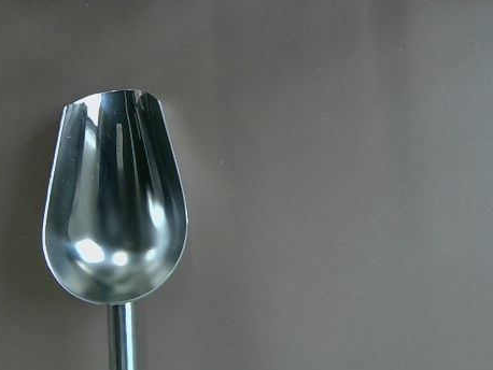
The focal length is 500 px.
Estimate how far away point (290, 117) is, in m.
0.365
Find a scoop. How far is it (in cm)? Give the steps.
Position in the image: (116, 211)
Opposite edges: (43, 226), (183, 246)
Apparent size = sqrt((183 - 43)^2 + (246 - 226)^2) = 141 px
Real size: about 9.5 cm
Distance = focal length * real size / apparent size = 500 * 9.5 / 141 = 33.7 cm
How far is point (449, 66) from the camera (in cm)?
36.2
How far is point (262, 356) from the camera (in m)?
0.361
